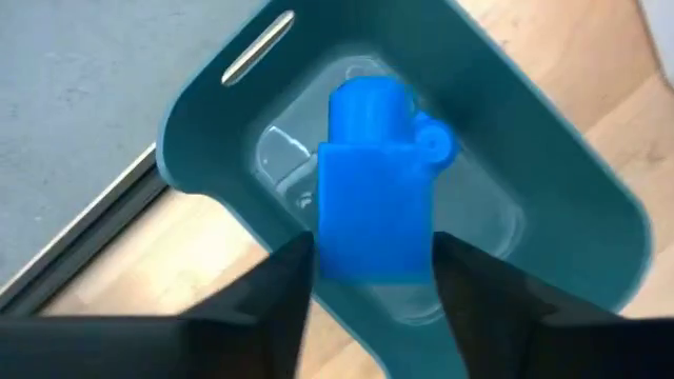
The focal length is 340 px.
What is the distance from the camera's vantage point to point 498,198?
227mm

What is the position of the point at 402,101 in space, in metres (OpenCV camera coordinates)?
(0.021, -0.030, 0.113)

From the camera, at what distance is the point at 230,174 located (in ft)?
0.698

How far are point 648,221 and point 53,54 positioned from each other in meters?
0.358

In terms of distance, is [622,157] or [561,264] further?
[622,157]

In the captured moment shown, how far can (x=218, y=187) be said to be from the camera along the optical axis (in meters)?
0.196

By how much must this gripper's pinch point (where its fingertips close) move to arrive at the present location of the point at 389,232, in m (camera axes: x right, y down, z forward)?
(0.005, -0.007, -0.008)

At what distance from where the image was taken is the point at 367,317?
0.677 feet

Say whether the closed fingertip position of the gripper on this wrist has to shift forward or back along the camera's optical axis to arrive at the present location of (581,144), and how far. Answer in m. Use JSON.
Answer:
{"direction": "forward", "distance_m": 0.044}

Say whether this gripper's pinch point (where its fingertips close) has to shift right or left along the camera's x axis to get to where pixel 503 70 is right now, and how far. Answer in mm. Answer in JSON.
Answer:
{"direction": "right", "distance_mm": 65}

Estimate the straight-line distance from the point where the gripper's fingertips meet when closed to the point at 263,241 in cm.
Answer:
9.9

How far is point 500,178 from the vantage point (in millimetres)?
223

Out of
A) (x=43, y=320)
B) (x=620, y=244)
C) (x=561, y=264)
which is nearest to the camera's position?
(x=43, y=320)

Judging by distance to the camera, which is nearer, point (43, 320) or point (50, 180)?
point (43, 320)

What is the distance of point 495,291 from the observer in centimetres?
6.9

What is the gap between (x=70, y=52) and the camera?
0.227 metres

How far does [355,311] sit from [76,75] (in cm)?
24.2

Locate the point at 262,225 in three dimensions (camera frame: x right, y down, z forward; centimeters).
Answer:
(-4.6, 2.0, 20.4)

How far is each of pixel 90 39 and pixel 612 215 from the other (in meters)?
0.326

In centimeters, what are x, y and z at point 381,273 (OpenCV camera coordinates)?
(1.3, 2.4, 10.2)

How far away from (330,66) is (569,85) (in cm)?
16.0

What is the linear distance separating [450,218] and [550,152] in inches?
3.00

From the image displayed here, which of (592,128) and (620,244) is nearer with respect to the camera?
(620,244)

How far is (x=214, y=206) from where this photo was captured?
9.28 inches

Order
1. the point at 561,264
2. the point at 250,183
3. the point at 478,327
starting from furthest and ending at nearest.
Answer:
the point at 250,183, the point at 561,264, the point at 478,327

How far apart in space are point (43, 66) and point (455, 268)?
289 mm

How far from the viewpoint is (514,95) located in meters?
0.162
